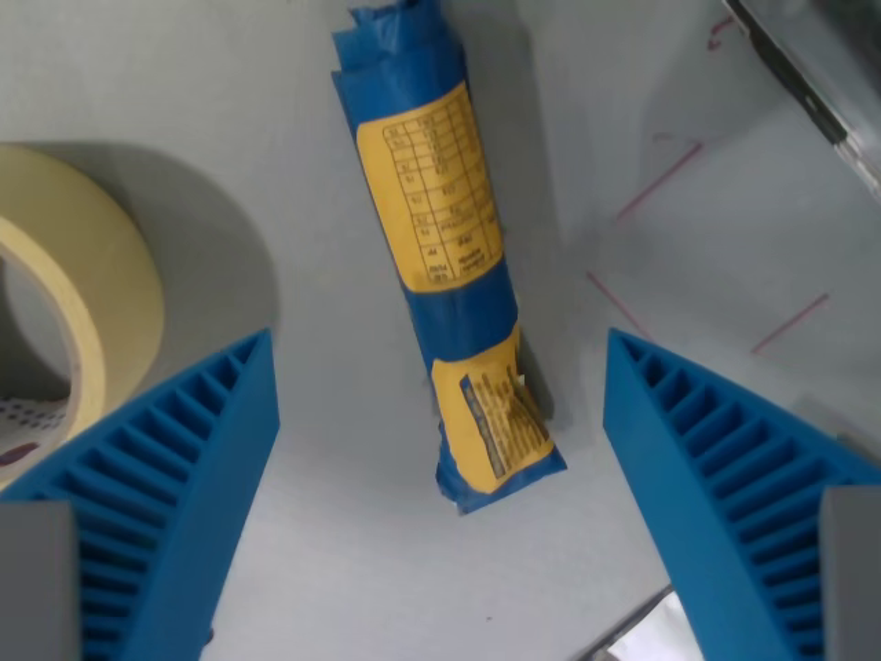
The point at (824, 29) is 16 mm above the tabletop.
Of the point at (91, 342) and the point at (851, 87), the point at (851, 87) is lower.
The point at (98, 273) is 35 mm above the tabletop.
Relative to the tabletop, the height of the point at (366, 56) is 31 mm.
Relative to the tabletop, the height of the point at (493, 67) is 0 mm.
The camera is 253 mm above the tabletop.
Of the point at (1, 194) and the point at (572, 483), the point at (1, 194) is higher.
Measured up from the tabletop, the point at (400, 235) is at 30 mm.
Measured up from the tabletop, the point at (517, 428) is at 29 mm.
